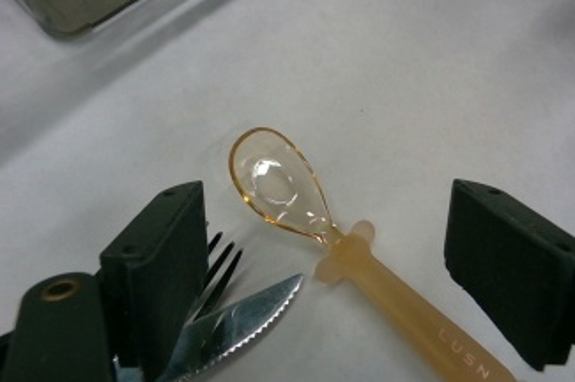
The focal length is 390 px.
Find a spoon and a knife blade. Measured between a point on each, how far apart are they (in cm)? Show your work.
Spoon: pixel (275, 179), depth ~ 14.8 cm
Knife blade: pixel (225, 329), depth ~ 12.2 cm
Offset in the image plane ~ 5.0 cm
Depth offset = 14.8 - 12.2 = 2.6 cm
Distance = sqrt(offset in the image plane**2 + depth offset**2) = sqrt(5.0**2 + 2.6**2) = 5.6 cm
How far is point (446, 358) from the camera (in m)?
0.123
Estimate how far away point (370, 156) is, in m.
0.158
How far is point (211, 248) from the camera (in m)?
0.136
